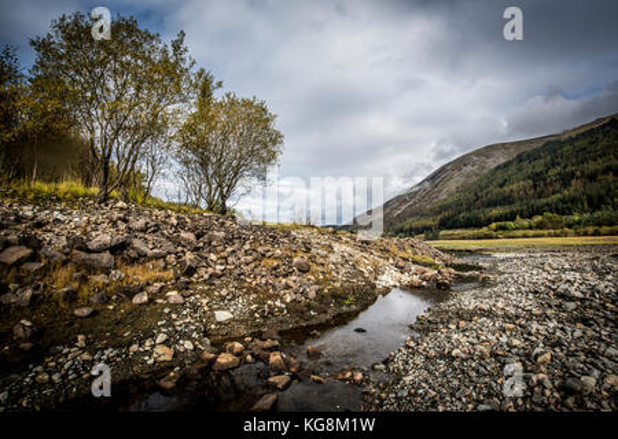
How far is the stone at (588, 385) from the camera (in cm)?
397.5
